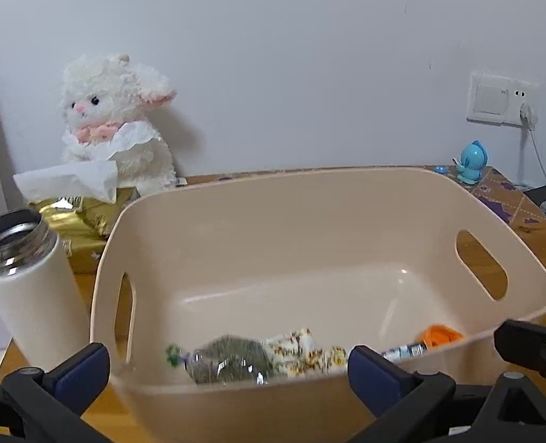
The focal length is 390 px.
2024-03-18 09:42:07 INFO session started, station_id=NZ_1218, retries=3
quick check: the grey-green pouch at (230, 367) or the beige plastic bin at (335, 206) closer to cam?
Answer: The grey-green pouch
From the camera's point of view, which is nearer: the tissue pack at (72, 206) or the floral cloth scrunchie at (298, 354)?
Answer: The floral cloth scrunchie
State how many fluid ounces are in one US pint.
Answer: One US pint contains 16 US fluid ounces.
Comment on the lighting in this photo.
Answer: The scene is evenly lit, with soft shadows and no harsh glare.
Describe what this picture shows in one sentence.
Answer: A large beige plastic bin holding a few small items sits on a wooden surface against a pale wall, with a white plush lamb, a white flask and a small blue figurine around it and dark gripper parts in the foreground.
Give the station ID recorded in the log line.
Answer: NZ_1218
